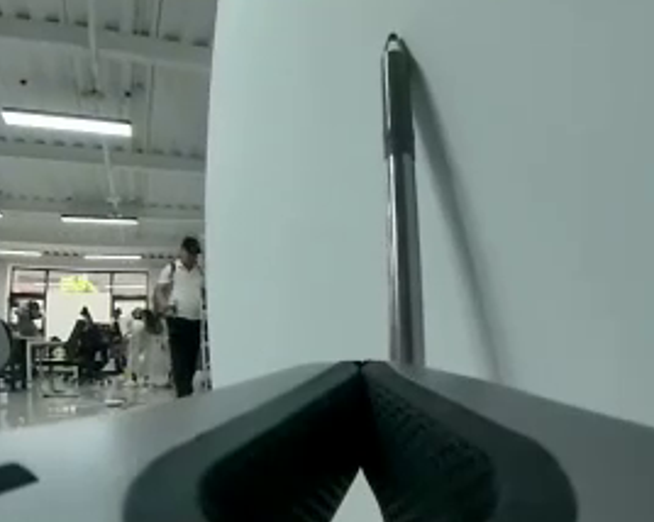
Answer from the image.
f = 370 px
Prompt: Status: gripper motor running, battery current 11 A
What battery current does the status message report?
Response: 11 A

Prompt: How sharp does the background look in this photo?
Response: The background is soft and lacks fine detail.

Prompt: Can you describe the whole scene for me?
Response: A dark gripper is at the bottom of the view, with a slim metallic rod in front of a plain pale surface. To the left is a large indoor space with strip lights on the ceiling, where someone stands and other people are visible near tables farther back.

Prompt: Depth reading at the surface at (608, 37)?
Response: 11.7 centimeters

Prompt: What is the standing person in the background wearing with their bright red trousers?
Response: The trousers are dark rather than red, and they are worn with a white top and a dark cap.

